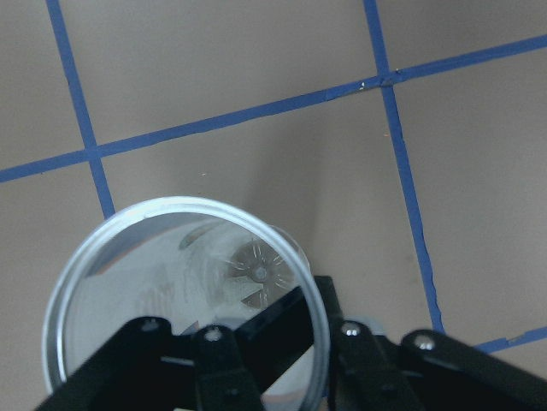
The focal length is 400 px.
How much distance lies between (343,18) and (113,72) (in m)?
0.19

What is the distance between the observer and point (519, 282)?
0.34 metres

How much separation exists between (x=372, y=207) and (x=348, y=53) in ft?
0.41

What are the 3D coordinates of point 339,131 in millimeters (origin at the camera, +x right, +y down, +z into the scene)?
(48, -58, 322)

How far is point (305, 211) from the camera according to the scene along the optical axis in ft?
1.07

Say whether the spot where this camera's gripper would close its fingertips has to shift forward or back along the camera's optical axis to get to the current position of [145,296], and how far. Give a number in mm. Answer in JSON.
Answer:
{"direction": "forward", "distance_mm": 32}

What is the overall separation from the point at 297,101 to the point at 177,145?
10.2 cm

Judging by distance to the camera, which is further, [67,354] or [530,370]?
[530,370]

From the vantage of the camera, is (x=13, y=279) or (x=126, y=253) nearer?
(x=126, y=253)

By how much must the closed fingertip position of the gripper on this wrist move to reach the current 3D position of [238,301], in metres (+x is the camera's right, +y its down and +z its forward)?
(-0.036, 0.019, 0.076)

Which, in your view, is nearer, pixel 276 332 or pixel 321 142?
pixel 276 332

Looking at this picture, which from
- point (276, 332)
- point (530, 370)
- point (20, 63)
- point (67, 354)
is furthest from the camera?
point (530, 370)

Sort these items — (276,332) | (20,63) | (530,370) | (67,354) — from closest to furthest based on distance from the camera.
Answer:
(276,332), (67,354), (20,63), (530,370)

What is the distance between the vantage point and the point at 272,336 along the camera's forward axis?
12.4 centimetres

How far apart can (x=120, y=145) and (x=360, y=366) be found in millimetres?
279

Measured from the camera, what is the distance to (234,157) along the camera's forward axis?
0.32m

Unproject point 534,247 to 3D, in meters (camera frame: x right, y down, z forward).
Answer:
(0.213, 0.036, 0.334)

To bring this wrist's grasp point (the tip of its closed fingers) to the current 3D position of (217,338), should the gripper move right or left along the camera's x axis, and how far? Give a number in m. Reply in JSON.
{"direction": "left", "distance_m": 0.029}

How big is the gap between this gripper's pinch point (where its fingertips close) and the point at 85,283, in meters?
0.10

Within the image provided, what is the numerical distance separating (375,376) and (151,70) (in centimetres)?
29.4

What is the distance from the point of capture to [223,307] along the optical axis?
233 mm

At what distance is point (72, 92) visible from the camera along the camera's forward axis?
0.32m

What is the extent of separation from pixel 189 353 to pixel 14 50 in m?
0.32

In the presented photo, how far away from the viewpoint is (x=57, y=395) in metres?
0.09

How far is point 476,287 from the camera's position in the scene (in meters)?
0.33

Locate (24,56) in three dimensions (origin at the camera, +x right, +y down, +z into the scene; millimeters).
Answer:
(-201, -115, 312)

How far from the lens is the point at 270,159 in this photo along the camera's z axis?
0.32 m
